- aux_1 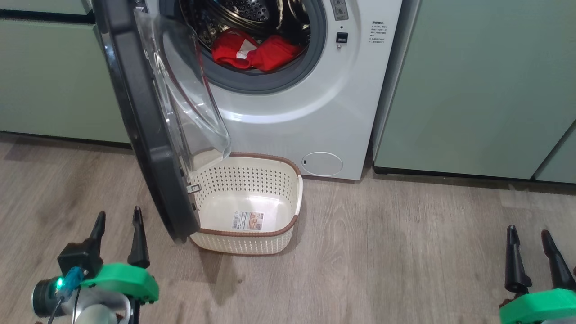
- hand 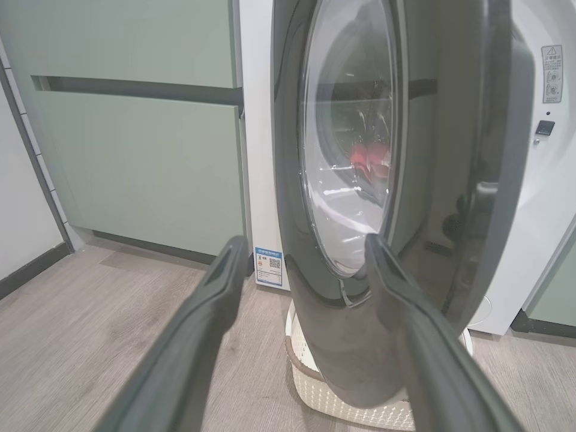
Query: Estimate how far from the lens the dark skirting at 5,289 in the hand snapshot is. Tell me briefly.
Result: Close to 83.1 centimeters.
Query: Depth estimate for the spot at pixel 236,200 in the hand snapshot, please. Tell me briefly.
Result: Depth: 71.3 centimeters.
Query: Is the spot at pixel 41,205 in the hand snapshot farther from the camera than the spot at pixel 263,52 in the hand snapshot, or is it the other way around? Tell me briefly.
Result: The spot at pixel 41,205 in the hand snapshot.
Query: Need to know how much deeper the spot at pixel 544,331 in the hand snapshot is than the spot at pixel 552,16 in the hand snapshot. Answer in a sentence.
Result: It's 27.6 centimeters farther away.
